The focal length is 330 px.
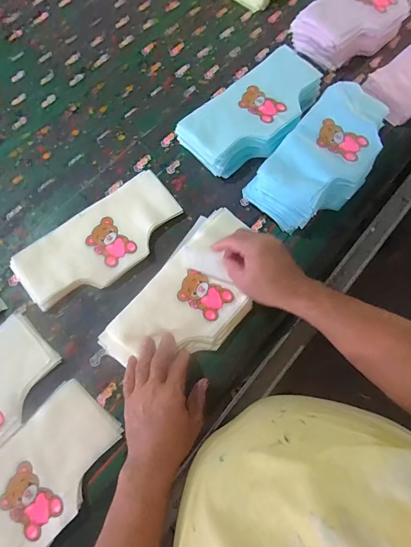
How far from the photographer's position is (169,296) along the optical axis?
0.53 m

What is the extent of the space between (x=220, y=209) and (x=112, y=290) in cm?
23.6

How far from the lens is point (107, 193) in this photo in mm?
633

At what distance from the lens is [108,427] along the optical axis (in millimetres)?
485

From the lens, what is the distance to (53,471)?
0.47m

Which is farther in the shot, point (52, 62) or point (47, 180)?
point (52, 62)

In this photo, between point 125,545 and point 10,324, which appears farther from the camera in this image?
point 10,324

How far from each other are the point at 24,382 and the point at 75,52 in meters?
0.71

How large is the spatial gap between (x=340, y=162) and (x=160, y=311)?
0.39m

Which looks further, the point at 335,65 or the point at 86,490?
the point at 335,65

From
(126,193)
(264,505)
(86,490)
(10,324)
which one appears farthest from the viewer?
(126,193)

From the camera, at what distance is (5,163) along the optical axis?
0.65m

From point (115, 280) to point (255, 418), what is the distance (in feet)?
1.03

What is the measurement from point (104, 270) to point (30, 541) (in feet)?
1.27

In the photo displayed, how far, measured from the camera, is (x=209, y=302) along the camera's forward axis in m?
0.54

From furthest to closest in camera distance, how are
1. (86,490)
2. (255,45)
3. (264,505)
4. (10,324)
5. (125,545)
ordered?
(255,45), (10,324), (86,490), (125,545), (264,505)

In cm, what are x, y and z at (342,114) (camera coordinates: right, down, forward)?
(24.9, -28.8, 60.1)

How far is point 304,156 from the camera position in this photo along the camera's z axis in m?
0.56

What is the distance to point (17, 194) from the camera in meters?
0.63

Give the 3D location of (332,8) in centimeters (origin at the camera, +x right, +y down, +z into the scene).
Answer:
(26.4, -54.9, 68.8)

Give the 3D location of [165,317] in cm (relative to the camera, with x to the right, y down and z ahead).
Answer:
(-6.2, 6.8, 52.0)

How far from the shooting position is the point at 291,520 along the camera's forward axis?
0.27 metres
